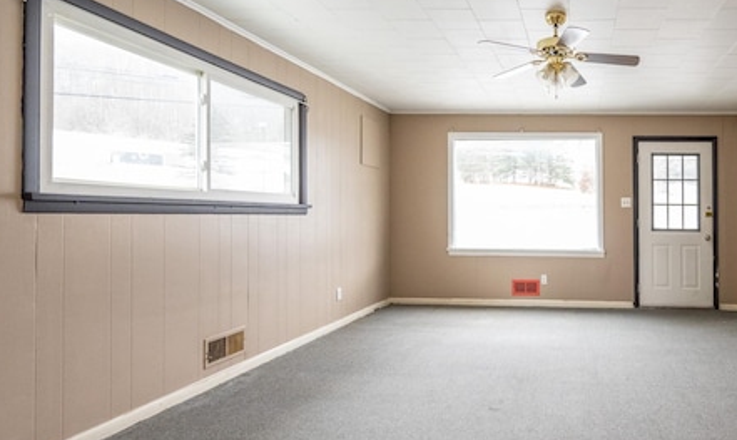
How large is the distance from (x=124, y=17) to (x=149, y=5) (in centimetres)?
27

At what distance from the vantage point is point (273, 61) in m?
4.74

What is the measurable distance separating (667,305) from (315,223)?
454 centimetres

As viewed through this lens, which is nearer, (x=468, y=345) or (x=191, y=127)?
(x=191, y=127)

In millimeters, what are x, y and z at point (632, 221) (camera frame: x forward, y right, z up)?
(7064, 3262, -22)

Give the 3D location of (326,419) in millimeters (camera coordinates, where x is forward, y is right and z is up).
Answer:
(3187, -224, -1085)

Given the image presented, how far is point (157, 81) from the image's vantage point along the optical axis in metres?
3.54

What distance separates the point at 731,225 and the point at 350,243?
456cm

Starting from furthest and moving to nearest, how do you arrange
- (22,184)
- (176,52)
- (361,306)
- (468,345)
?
(361,306) → (468,345) → (176,52) → (22,184)

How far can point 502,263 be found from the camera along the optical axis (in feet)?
24.2

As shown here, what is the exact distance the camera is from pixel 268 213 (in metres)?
4.58

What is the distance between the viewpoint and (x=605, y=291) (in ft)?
23.3

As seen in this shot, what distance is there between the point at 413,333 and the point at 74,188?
3.49 meters

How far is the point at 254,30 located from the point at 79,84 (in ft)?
5.35

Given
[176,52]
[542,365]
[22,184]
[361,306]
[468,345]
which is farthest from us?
[361,306]

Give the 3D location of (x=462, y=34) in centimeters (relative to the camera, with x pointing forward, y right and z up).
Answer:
(426, 68, 134)

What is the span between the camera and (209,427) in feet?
10.2

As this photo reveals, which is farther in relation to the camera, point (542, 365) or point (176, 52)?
point (542, 365)

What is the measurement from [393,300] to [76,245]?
5.14 metres

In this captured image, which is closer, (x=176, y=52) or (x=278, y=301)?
(x=176, y=52)

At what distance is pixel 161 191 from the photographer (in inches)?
137

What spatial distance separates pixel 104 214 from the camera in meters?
3.05

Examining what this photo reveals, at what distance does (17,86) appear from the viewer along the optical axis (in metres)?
2.62
